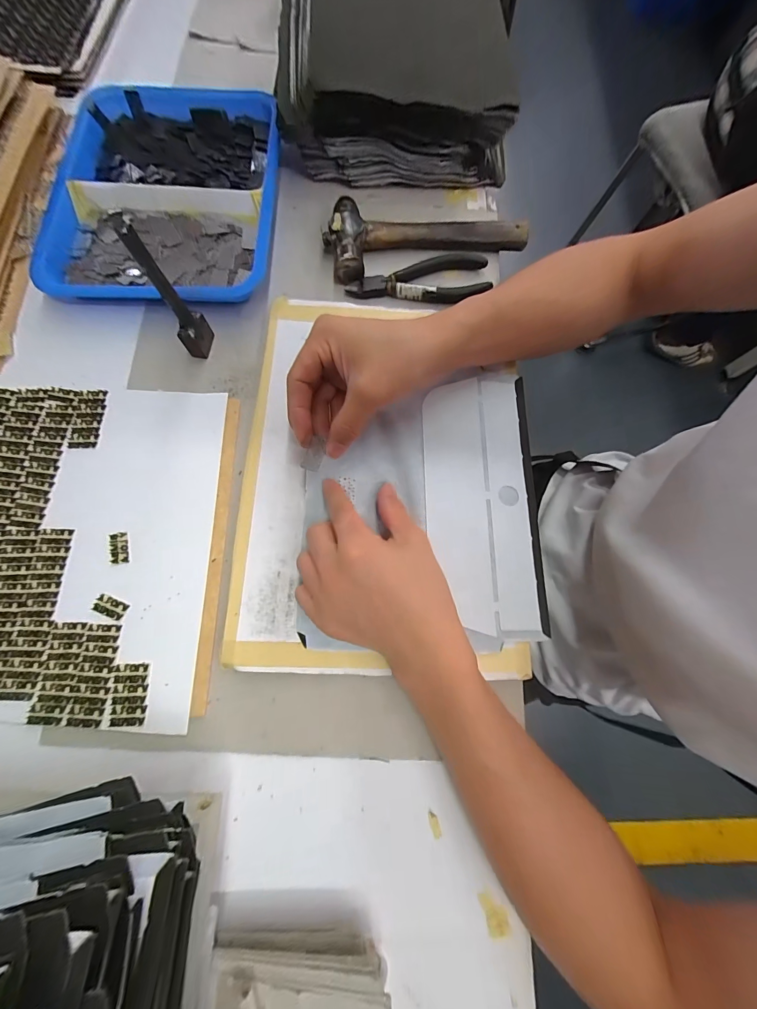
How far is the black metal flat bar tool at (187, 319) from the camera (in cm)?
28.7
